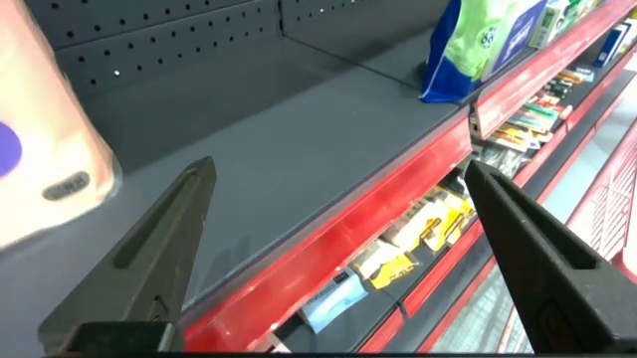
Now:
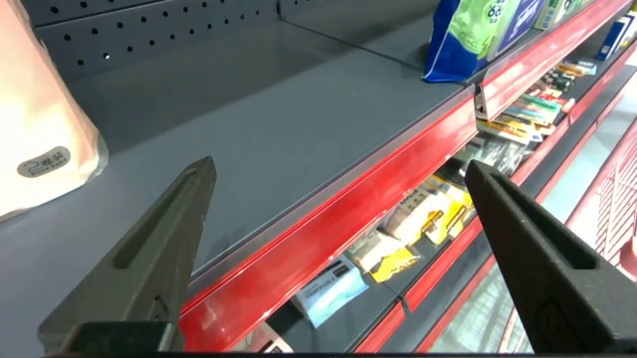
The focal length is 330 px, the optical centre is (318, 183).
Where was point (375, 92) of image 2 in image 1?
[374, 112]
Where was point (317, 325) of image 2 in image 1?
[317, 331]
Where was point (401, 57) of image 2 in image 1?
[400, 75]
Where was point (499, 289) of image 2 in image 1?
[497, 294]
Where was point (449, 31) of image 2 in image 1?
[444, 55]
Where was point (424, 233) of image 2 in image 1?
[422, 240]
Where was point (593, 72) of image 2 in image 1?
[591, 78]
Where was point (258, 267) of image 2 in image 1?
[265, 284]
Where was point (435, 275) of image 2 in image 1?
[433, 282]
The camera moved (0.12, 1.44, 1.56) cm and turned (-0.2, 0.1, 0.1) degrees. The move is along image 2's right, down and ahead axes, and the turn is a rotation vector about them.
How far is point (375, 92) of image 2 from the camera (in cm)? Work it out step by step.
In image 1: (374, 112)
Lens distortion: small
Without the rotation = (374, 112) rotated by (0.2, -0.1, -0.1) degrees = (373, 111)
Shift in y = 111 - 92 = 19 px
Pixels from centre = 111 - 183 = -72 px
Depth = (focal length * move down - pixels from centre * move ahead) / shift = (330 * 1.44 - (-72) * 1.56) / 19 = (475.2 - (-112.32)) / 19 = 587.52 / 19 = 30.9 cm
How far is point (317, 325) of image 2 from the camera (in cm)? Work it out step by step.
In image 1: (317, 331)
Lens distortion: small
Without the rotation = (317, 331) rotated by (0.2, -0.1, -0.1) degrees = (317, 330)
Shift in y = 330 - 325 = 5 px, too small to triangulate
Depth ~ 56.8 cm
